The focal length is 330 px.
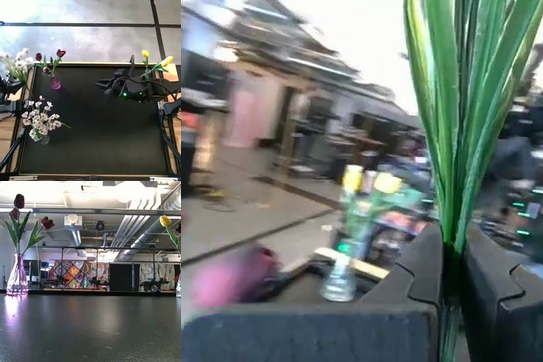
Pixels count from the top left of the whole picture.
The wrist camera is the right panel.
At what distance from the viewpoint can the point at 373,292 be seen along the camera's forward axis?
63mm

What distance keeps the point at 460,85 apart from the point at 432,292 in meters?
0.057

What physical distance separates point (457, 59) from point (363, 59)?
5.525 meters

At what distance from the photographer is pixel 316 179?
5.782m

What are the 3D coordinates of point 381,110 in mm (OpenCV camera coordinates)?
(336, -1157, 5368)

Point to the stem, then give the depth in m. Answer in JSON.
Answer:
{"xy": [459, 111], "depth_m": 0.089}

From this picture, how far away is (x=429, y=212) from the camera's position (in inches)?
78.52

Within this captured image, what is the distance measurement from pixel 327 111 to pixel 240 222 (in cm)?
262.9

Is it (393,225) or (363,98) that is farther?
(363,98)

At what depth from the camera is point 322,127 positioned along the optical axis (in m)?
5.638

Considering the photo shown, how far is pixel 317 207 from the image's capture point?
4.788 meters

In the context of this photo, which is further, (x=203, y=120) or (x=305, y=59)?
(x=305, y=59)

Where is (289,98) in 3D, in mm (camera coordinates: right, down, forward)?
(-1175, -1359, 5705)

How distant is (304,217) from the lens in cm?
426.0

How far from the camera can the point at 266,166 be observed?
5855 mm

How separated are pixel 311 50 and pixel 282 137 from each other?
59.15 inches

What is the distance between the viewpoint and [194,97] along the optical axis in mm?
4237

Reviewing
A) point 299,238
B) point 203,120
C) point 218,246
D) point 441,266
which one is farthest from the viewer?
point 203,120
